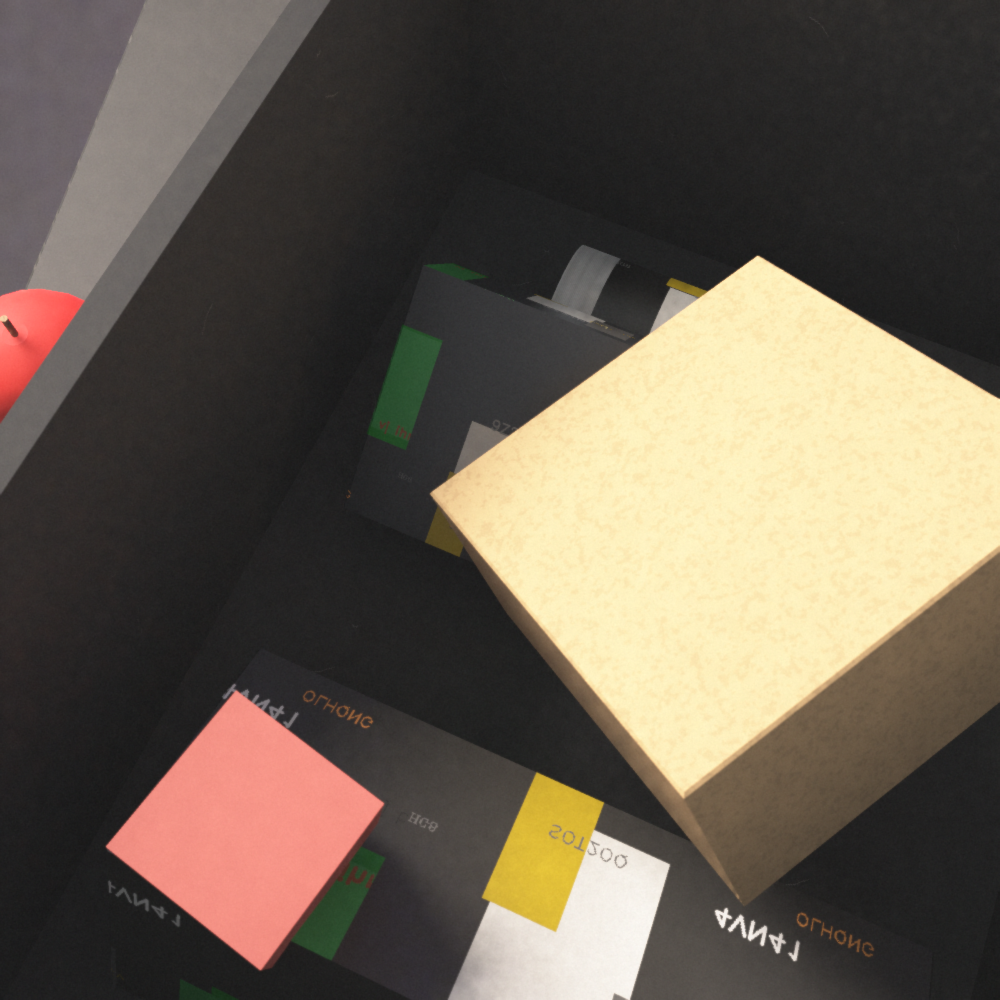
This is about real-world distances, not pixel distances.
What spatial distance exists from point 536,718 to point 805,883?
0.104 meters

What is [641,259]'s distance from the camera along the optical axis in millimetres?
473

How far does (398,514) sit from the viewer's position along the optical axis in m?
0.392

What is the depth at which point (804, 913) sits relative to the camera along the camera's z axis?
312 millimetres

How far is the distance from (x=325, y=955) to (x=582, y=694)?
0.089 meters

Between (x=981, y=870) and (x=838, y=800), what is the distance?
0.150 metres

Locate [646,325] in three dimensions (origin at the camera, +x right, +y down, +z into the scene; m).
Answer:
(0.051, -0.061, 0.399)

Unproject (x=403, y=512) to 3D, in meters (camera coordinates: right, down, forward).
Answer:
(-0.033, 0.004, 0.391)

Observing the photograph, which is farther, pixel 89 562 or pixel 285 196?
pixel 285 196

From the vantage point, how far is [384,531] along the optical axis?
42.5 centimetres

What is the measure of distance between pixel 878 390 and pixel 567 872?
0.488ft

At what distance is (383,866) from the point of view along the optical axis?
29.6cm

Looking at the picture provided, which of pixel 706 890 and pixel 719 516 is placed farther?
pixel 706 890

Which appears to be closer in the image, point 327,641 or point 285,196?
point 285,196

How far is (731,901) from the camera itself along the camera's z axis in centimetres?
31.0

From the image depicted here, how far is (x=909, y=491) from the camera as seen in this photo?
25.7cm

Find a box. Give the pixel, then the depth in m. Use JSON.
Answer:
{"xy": [756, 562], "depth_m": 0.260}

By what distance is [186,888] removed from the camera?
0.801ft
